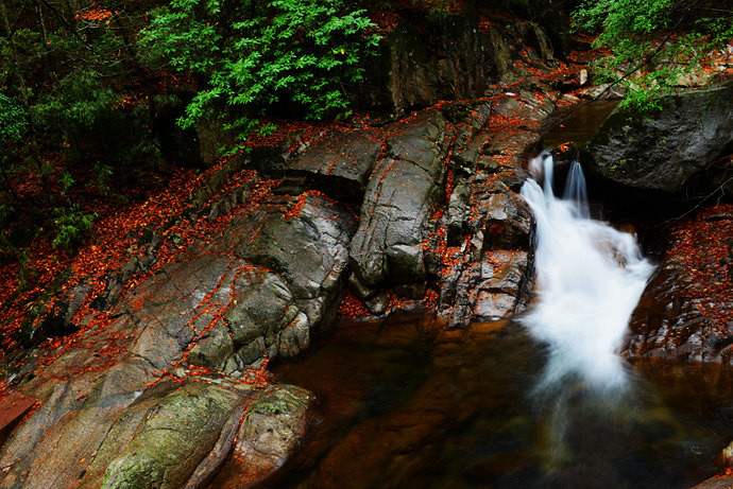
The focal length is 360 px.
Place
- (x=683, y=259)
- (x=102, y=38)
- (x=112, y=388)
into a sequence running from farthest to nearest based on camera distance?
(x=102, y=38) → (x=683, y=259) → (x=112, y=388)

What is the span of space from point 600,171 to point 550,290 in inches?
128

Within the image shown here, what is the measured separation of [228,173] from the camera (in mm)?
10094

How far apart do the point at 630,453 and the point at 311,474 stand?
14.4ft

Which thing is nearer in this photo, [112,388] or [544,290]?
[112,388]

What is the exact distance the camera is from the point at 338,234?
29.2ft

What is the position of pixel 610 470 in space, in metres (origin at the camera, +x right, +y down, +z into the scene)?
(3.22, 2.98, 4.76)

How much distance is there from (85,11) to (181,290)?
786 centimetres

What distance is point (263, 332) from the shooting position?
729cm

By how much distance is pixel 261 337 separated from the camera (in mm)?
7246

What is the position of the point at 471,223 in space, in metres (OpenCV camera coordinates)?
(2.53, -0.51, 8.73)

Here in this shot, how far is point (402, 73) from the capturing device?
11.4m

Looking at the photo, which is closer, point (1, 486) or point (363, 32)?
point (1, 486)

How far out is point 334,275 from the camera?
327 inches

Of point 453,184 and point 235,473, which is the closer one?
point 235,473

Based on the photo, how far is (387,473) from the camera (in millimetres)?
5066

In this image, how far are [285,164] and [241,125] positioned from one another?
2.27 meters

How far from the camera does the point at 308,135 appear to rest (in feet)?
34.9

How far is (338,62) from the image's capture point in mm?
9461

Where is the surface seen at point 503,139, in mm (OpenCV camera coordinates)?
(4091, -3152, 10812)

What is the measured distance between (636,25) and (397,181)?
544 centimetres

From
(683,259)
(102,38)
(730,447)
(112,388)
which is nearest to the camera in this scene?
(730,447)

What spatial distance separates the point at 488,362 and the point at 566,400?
4.55 feet
